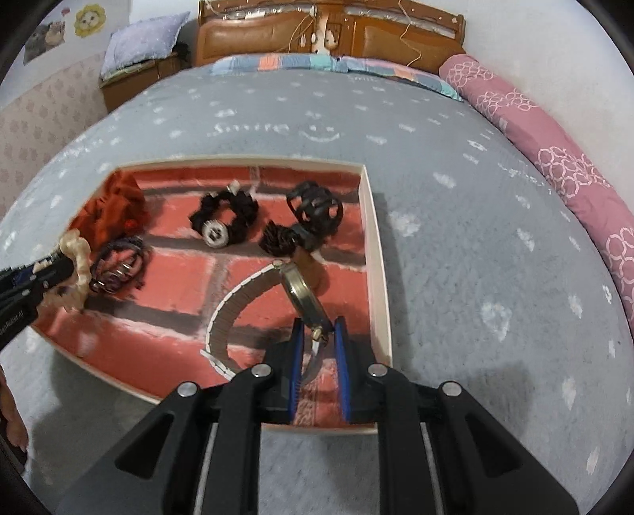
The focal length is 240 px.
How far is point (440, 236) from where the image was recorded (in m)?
0.236

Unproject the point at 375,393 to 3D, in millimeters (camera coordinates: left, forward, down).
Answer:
(-19, 73, 45)

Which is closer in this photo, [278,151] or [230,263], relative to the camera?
[230,263]

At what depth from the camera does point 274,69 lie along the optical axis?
2.819 ft

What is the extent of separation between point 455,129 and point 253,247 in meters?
0.627

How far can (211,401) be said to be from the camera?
0.221 ft

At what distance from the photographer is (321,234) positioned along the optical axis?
0.203 meters

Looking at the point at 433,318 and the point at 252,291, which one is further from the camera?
the point at 433,318

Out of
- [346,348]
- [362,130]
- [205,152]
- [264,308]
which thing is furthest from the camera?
[362,130]

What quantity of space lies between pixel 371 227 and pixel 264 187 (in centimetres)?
13.1

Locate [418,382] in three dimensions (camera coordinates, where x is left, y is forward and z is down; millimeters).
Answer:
(-70, 145, 86)

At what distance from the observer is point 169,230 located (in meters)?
0.210

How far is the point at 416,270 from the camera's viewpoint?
0.207 metres

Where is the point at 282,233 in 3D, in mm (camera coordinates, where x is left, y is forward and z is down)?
(29, 198, -22)

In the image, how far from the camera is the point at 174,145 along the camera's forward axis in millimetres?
342

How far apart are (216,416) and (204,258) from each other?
154mm

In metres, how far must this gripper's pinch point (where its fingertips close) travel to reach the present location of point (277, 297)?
0.059

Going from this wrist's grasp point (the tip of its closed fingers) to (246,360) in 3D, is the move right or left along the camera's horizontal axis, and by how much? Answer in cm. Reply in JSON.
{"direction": "left", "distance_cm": 4.8}

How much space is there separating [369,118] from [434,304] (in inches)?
17.49

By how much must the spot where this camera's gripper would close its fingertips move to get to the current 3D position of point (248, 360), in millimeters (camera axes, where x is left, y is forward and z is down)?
(47, 18, 30)

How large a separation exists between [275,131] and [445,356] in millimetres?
399

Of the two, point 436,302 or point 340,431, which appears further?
point 436,302

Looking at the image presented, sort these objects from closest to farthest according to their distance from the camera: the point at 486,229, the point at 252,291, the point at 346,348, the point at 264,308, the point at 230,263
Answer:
the point at 346,348
the point at 252,291
the point at 264,308
the point at 230,263
the point at 486,229

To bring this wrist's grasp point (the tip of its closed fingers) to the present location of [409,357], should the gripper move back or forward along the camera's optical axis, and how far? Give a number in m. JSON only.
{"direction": "forward", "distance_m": 0.028}

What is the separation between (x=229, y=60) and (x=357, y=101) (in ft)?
2.764

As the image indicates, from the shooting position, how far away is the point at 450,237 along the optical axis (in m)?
0.236

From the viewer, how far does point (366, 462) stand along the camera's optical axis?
11.1 cm
